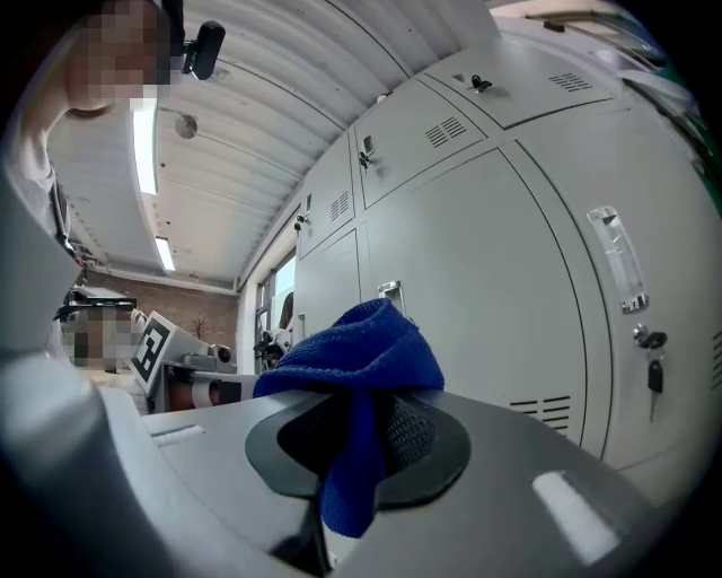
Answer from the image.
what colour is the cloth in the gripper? The cloth is blue.
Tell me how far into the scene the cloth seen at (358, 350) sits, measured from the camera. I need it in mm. About 86 mm from the camera.
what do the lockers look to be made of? They look like painted sheet metal.
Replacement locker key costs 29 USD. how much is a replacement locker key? A replacement locker key costs 29 USD.
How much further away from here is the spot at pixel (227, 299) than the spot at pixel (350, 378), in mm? Roughly 3682 mm farther from the camera.
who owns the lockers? can't tell from the photo
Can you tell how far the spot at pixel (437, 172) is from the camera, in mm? The spot at pixel (437, 172) sits about 233 mm away.
